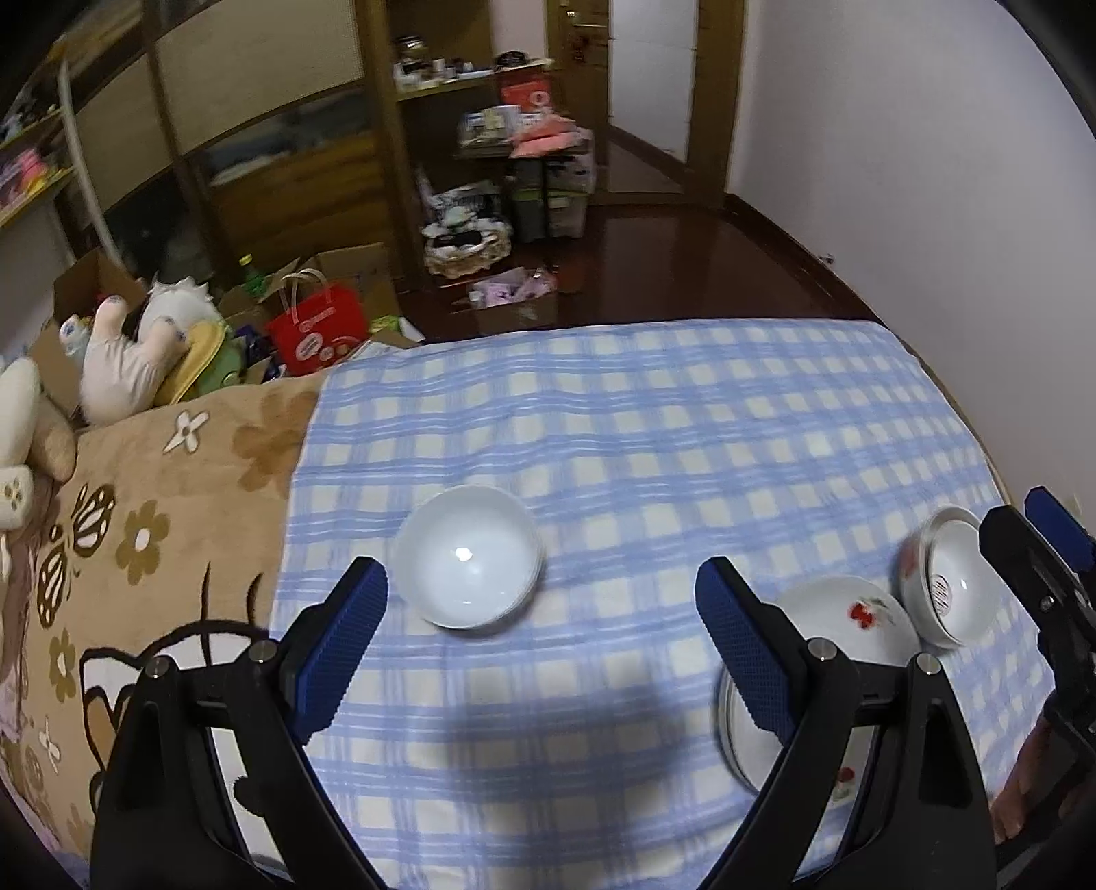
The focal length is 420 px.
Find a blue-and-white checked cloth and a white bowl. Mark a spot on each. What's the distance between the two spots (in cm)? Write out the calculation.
Blue-and-white checked cloth: pixel (546, 752), depth ≈ 23.9 cm
White bowl: pixel (466, 554), depth ≈ 33.7 cm
Difference in the image plane ≈ 14.1 cm
Depth difference = 33.7 − 23.9 = 9.8 cm
Distance = √(difference in the image plane² + depth difference²) = √(14.1² + 9.8²) = 17.2 cm
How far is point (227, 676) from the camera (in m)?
0.055
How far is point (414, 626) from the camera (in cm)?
29.8
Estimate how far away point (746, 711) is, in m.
0.228
